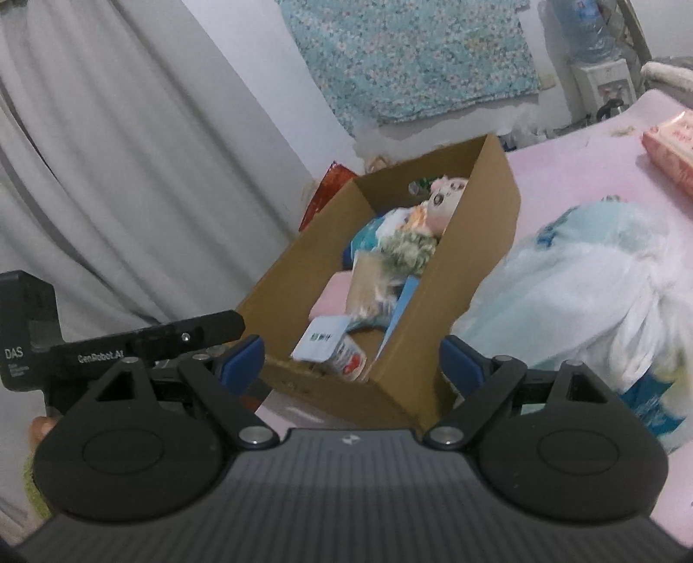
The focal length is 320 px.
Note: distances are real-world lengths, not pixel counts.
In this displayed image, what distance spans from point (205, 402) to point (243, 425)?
0.015 meters

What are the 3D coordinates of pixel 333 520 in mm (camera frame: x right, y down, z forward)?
(-3, 35, 39)

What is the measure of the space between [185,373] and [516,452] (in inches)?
3.39

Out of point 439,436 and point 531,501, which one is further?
point 439,436

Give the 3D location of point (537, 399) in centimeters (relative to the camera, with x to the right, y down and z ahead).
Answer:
(5.7, 3.6, 8.3)

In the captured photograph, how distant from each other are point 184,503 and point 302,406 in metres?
0.393

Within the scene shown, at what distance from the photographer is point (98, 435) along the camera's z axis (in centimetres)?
4.7

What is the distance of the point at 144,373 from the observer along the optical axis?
7.8 centimetres

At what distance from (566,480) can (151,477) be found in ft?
0.241

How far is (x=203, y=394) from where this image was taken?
73mm

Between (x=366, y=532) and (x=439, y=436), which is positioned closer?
(x=366, y=532)

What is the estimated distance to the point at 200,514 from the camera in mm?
37

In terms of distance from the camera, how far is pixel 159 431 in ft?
0.175

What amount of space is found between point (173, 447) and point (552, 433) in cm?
7.7

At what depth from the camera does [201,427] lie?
0.058 meters

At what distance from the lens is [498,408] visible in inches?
2.74

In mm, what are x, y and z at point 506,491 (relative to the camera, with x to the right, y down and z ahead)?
(26, 35, 42)

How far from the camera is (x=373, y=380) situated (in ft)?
0.714

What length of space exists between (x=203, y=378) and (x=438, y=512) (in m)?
0.069

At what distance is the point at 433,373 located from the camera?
0.820 ft
